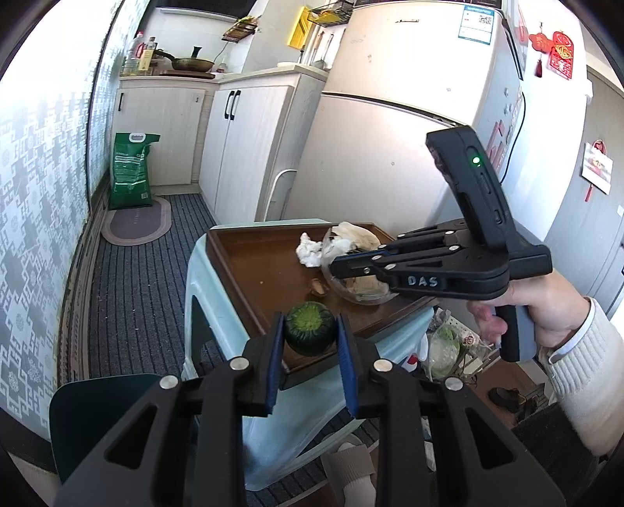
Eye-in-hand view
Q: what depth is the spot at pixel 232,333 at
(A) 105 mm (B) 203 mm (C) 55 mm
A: (B) 203 mm
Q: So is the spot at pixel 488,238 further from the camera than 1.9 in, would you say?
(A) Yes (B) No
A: (A) Yes
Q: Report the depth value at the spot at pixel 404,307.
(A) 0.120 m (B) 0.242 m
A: (B) 0.242 m
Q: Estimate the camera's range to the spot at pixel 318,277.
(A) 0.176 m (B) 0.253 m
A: (B) 0.253 m
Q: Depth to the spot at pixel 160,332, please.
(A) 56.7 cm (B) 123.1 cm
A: (A) 56.7 cm
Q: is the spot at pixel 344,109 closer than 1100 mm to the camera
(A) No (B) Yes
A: (B) Yes
